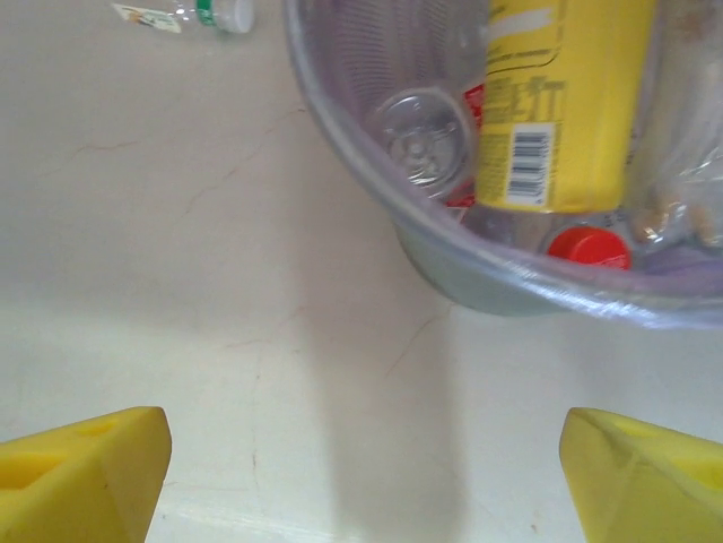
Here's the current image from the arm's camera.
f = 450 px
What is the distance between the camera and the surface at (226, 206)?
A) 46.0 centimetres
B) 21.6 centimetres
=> A
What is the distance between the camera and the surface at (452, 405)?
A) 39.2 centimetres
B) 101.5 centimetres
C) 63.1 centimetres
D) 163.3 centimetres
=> A
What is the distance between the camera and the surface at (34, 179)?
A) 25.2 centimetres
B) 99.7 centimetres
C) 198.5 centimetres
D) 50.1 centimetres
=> D
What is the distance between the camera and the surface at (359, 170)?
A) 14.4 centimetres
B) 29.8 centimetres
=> A
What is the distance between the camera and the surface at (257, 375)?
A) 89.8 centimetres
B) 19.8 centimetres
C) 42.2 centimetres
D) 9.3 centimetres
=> C
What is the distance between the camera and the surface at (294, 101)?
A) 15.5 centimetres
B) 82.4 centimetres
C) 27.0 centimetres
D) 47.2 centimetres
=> D
